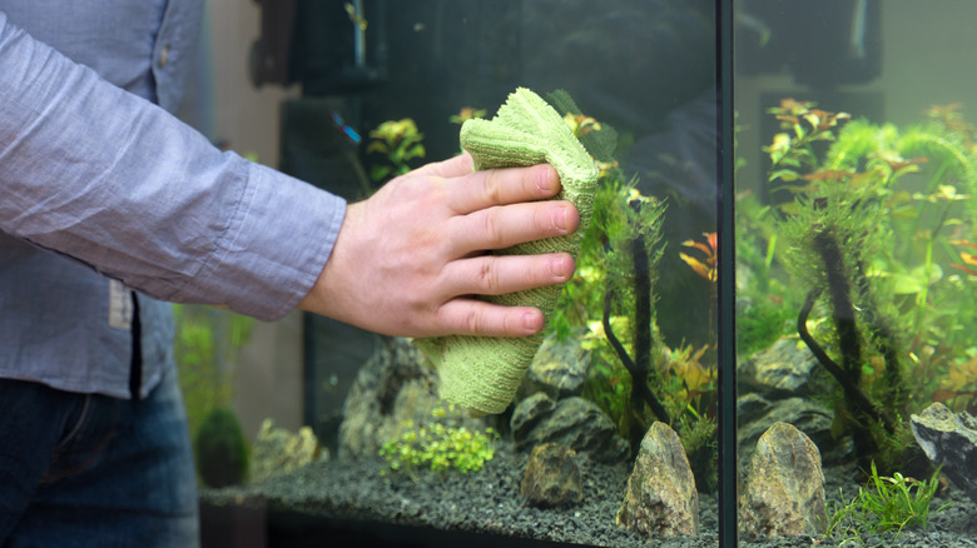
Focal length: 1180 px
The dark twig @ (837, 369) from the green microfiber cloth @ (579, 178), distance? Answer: About 22.6cm.
